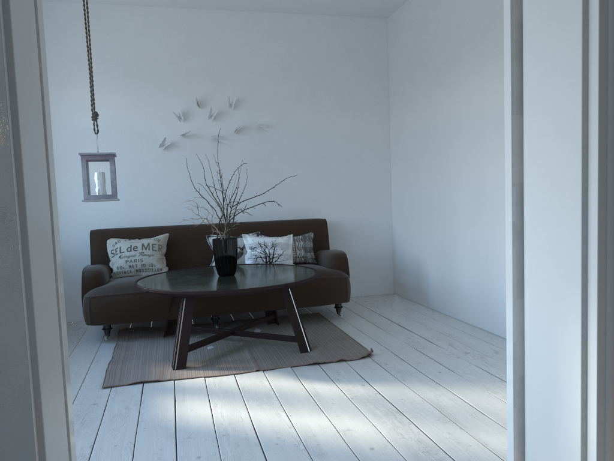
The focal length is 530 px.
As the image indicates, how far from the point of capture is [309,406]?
2667 mm

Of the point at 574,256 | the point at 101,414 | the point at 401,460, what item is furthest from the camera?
the point at 101,414

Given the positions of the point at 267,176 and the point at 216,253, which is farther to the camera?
the point at 267,176

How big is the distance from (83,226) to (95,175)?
1.44 meters

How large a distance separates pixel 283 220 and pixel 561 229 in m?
3.73

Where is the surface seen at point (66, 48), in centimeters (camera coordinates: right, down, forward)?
(-210, -167, 464)

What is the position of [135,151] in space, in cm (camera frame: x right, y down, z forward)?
(-156, -81, 484)

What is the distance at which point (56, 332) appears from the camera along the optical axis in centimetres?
122

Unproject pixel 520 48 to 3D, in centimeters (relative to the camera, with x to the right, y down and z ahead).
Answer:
(63, -57, 158)

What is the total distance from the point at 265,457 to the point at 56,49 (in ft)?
13.4

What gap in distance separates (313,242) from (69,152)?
2.33 m

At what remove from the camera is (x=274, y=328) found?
4286 millimetres

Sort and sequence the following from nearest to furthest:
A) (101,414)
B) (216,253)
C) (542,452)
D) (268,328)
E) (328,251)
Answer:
(542,452) → (101,414) → (216,253) → (268,328) → (328,251)

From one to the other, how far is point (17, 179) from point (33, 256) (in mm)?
153

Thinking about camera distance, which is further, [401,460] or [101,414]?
[101,414]

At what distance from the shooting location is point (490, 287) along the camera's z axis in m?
3.89

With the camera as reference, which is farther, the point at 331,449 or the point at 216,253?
the point at 216,253

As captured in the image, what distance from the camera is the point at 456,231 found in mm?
4298

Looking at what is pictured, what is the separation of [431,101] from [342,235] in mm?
1583

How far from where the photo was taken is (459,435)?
7.48 ft

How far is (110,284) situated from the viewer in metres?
4.05

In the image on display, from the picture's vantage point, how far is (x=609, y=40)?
50.8 inches

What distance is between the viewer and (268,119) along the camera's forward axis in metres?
5.13
